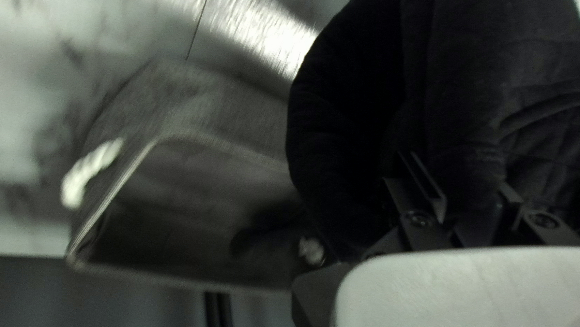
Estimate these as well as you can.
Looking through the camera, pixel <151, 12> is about 30.0 centimetres away.
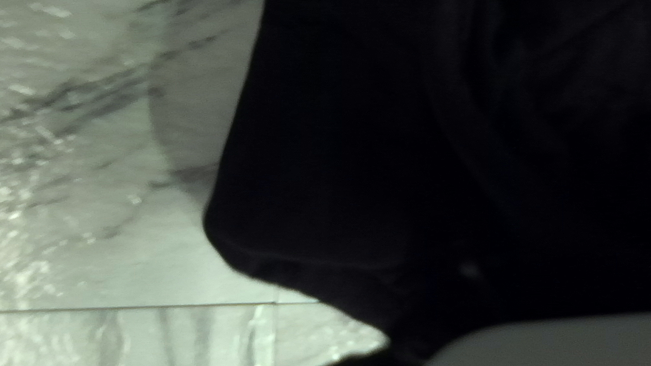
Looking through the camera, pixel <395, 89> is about 16.7 centimetres away.
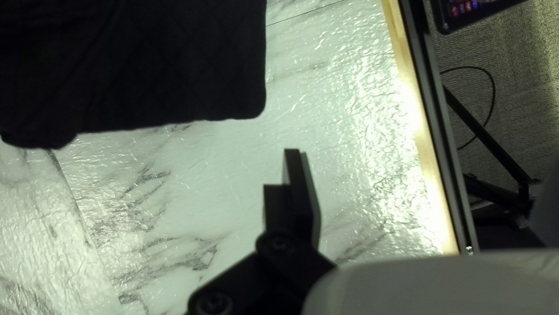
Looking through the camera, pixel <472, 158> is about 137.0 centimetres away.
